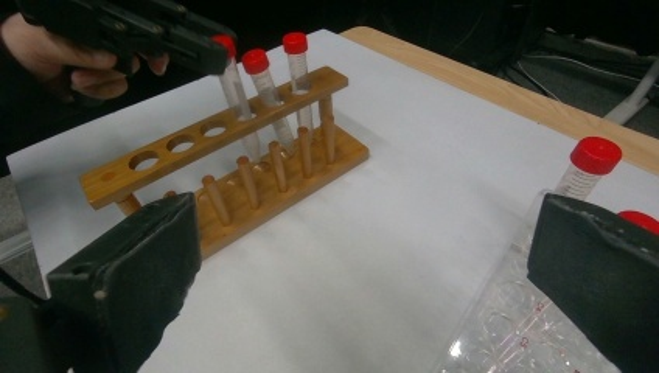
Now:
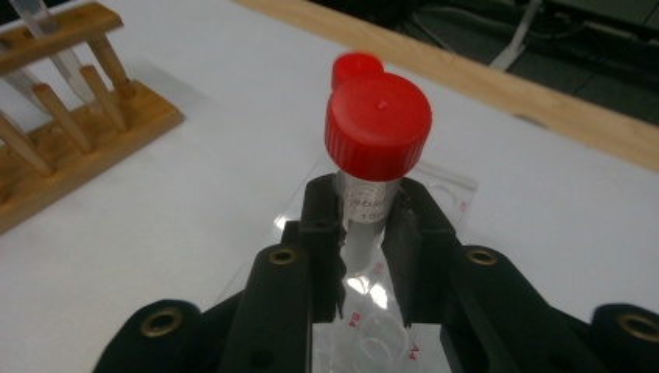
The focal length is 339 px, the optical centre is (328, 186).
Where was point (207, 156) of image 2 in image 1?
[392, 189]
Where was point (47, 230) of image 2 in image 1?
[281, 232]
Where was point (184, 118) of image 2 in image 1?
[368, 156]
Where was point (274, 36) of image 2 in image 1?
[432, 91]
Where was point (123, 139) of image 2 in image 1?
[331, 169]
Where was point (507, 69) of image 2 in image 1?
[625, 122]
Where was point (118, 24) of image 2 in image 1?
[345, 84]
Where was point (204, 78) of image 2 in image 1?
[378, 123]
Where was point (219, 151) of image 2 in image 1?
[402, 186]
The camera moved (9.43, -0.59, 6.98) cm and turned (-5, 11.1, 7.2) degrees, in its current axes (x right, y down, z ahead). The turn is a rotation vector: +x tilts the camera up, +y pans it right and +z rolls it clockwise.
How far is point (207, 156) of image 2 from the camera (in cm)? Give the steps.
In image 1: (392, 189)
Lens distortion: small
With the camera's turn undone = (392, 189) rotated by (5, -11.1, -7.2) degrees = (324, 156)
Shift in x = 324 - 207 = 117 px
Pixels from centre = 324 - 328 = -4 px
Depth = (focal length * move right - pixels from centre * move ahead) / shift = (339 * 9.43 - (-4) * 6.98) / 117 = (3196.77 - (-27.92)) / 117 = 3224.69 / 117 = 27.6 cm
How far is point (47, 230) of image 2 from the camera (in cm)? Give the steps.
In image 1: (281, 232)
Lens distortion: small
With the camera's turn undone = (281, 232) rotated by (5, -11.1, -7.2) degrees = (217, 213)
Shift in x = 217 - 47 = 170 px
Pixels from centre = 217 - 328 = -111 px
Depth = (focal length * move right - pixels from centre * move ahead) / shift = (339 * 9.43 - (-111) * 6.98) / 170 = (3196.77 - (-774.78)) / 170 = 3971.55 / 170 = 23.4 cm
